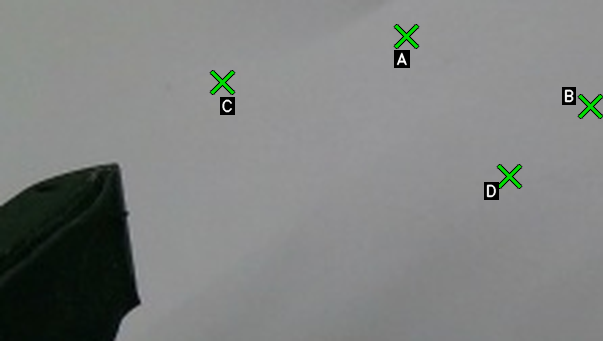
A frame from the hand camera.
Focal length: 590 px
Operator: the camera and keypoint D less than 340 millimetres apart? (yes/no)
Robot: yes
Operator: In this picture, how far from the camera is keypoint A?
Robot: ~242 millimetres
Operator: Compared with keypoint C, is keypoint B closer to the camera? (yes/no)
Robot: yes
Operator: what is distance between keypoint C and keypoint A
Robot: ~77 millimetres
